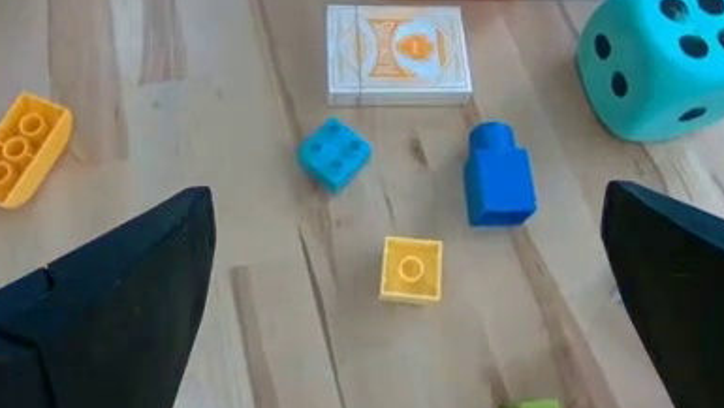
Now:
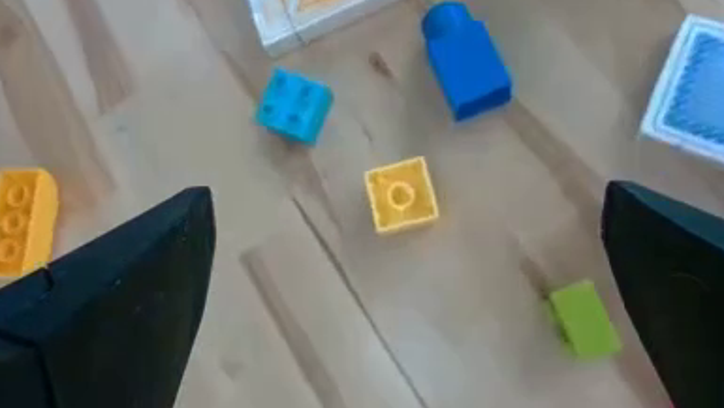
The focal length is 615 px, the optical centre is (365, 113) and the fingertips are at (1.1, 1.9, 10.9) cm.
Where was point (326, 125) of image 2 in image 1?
[354, 182]
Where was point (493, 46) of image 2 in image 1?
[530, 173]
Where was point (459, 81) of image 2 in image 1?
[493, 191]
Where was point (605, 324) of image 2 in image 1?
out of view
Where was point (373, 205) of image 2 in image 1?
[383, 268]
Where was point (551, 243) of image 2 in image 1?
[521, 361]
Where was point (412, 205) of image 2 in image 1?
[418, 282]
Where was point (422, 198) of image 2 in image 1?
[428, 278]
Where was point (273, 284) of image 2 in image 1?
[252, 307]
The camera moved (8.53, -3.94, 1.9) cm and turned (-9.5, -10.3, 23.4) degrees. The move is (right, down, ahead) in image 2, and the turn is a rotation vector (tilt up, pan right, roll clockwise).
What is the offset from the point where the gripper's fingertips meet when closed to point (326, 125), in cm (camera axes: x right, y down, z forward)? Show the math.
Match in image 1: (354, 182)
Lens distortion: small
With the camera's turn undone = (354, 182) rotated by (9.5, 10.3, -23.4) degrees = (470, 59)
Disparity in x = 470 - 326 = 144 px
Pixels from centre = 470 - 365 = 105 px
Depth = (focal length × move right - pixels from centre × move ahead) / disparity = (615 × 8.53 - 105 × 1.9) / 144 = (5245.95 - 199.5) / 144 = 5046.45 / 144 = 35.0 cm
Right of the camera = (x - centre x) × depth / focal length = (326 - 365) × 35.0 / 615 = -2.2 cm
Down from the camera = (y - centre y) × depth / focal length = (125 - 113) × 35.0 / 615 = 0.7 cm
From the fingertips = (right, down, depth) - fingertips = (-2.2, 0.7, 35.0) - (1.1, 1.9, 10.9) = (-3.3, -1.2, 24.1) cm
Between the fingers? no
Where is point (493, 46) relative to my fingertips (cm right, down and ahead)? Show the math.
Match in image 1: (530, 173)
Lens distortion: small
With the camera's turn undone = (530, 173) rotated by (9.5, 10.3, -23.4) degrees = (645, -26)
Disparity in x = 645 - 493 = 152 px
Pixels from centre = 645 - 365 = 280 px
Depth = (focal length × move right - pixels from centre × move ahead) / disparity = (615 × 8.53 - 280 × 1.9) / 152 = (5245.95 - 532) / 152 = 4713.95 / 152 = 31.0 cm
Right of the camera = (x - centre x) × depth / focal length = (493 - 365) × 31.0 / 615 = 6.5 cm
Down from the camera = (y - centre y) × depth / focal length = (46 - 113) × 31.0 / 615 = -3.4 cm
From the fingertips = (right, down, depth) - fingertips = (6.5, -3.4, 31.0) - (1.1, 1.9, 10.9) = (5.4, -5.3, 20.1) cm
Between the fingers? no
